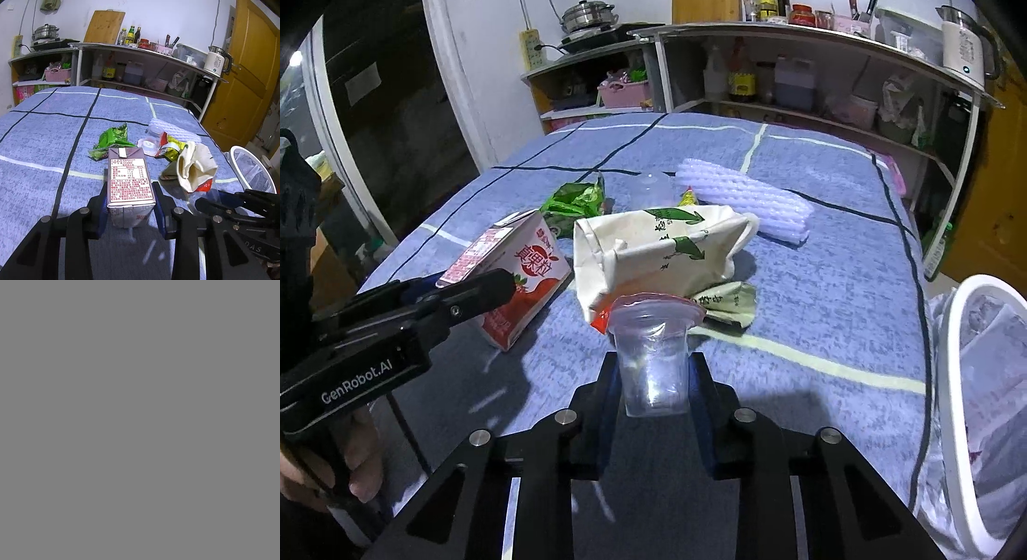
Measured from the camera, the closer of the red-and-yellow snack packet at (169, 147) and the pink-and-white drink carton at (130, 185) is the pink-and-white drink carton.
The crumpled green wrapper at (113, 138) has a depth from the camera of 6.9 inches.
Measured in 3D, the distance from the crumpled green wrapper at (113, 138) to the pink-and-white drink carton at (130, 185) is 3.5 inches.
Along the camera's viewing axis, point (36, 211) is 3.7 inches out.
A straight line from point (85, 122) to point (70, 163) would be 4.6 inches long.
